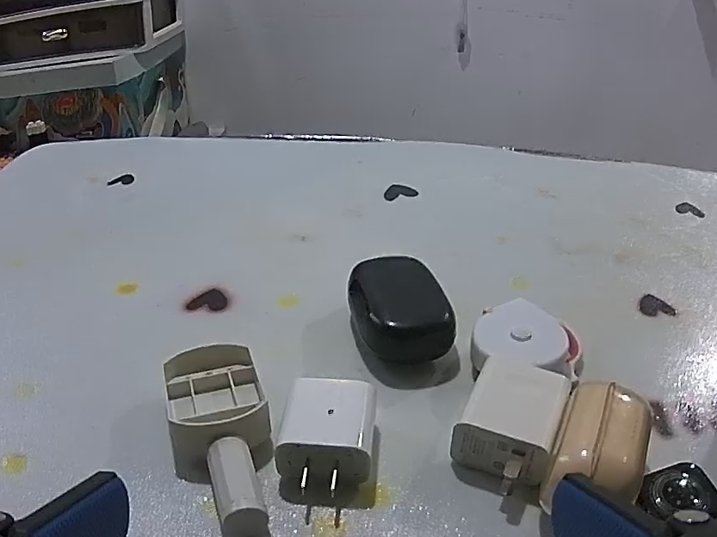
[request] Which way, left or right in the image, would the white charger at (x=327, y=441) be shoved if the beige plug adapter at (x=218, y=420) were pushed straight into it?
[reply] right
[request] Which of the round white tape measure at (x=523, y=338) or the white charger at (x=327, y=441) does not have the other one to its left, from the camera's view?
[reply] the white charger
